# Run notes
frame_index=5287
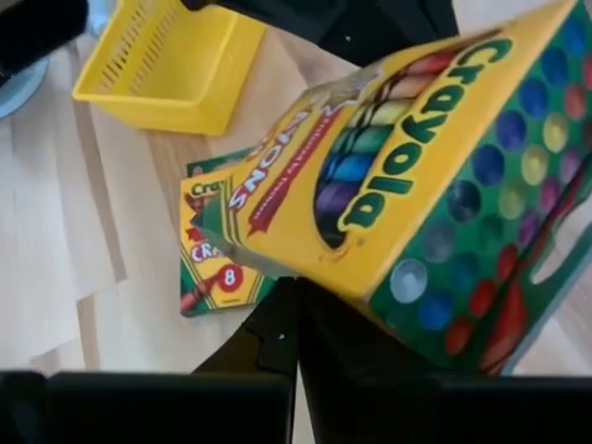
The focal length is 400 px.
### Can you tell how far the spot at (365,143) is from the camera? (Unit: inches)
3.8

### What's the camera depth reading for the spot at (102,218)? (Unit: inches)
11.8

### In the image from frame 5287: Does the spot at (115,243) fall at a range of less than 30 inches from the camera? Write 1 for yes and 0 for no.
1

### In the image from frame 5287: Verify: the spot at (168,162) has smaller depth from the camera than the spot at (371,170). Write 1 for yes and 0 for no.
0

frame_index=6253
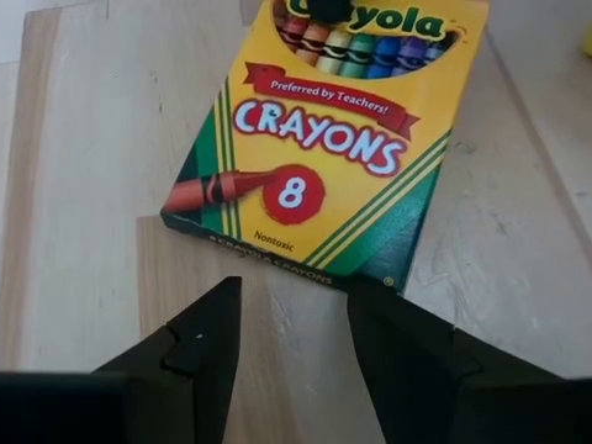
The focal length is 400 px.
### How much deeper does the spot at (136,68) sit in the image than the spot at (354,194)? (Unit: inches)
1.3

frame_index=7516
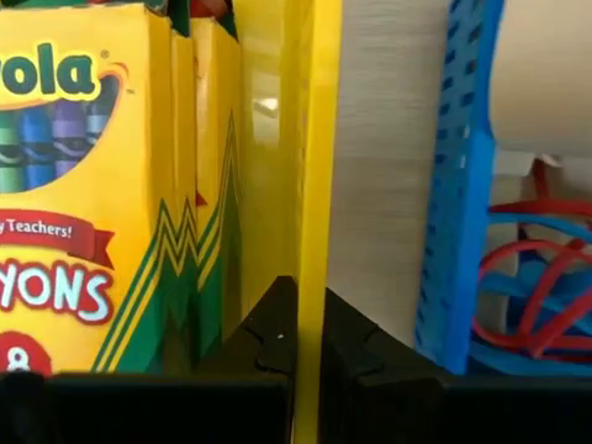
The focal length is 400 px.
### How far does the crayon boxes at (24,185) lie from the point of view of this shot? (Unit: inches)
3.6

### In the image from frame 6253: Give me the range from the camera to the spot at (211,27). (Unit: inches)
6.1

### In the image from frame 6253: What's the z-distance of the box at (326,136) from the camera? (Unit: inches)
4.7

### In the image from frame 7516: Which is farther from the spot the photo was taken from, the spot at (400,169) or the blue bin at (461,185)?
spot at (400,169)

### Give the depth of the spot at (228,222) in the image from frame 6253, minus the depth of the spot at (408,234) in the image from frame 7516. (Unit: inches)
-0.9

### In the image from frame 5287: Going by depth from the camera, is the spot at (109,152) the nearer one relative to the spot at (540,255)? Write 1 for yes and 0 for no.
0

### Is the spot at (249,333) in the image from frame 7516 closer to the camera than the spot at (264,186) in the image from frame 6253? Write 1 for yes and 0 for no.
1

